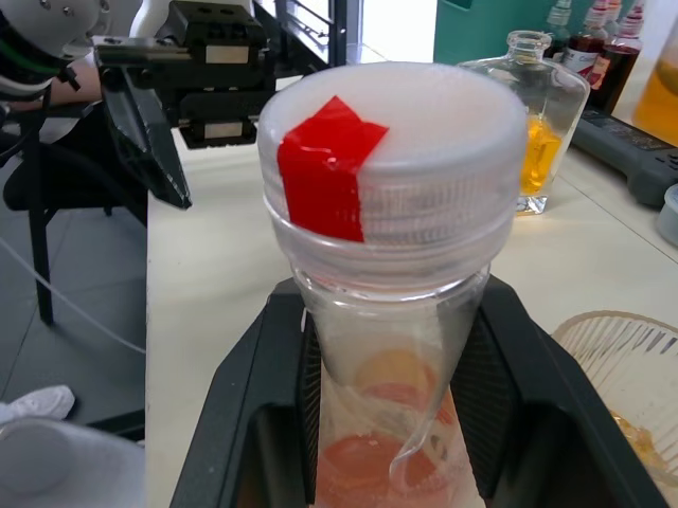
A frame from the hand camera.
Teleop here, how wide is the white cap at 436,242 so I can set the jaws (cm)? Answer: about 3.6 cm
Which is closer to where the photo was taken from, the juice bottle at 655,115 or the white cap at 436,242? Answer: the white cap
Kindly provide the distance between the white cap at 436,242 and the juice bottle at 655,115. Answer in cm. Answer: about 56.1 cm
